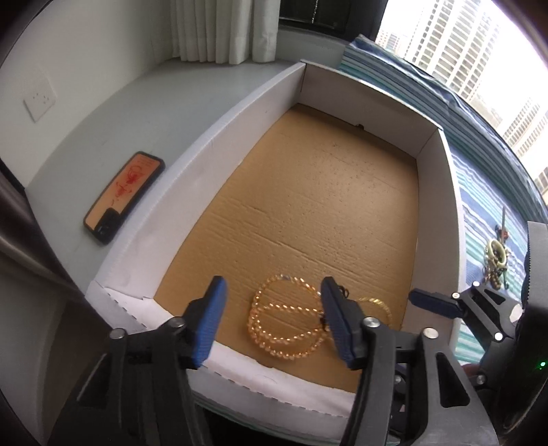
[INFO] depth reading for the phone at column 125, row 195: 26 cm.
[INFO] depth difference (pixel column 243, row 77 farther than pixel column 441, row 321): 30 cm.
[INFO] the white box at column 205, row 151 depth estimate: 19 cm.
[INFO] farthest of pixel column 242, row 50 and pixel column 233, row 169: Pixel column 242, row 50.
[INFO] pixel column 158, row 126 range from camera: 34 cm.
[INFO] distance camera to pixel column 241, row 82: 43 cm.
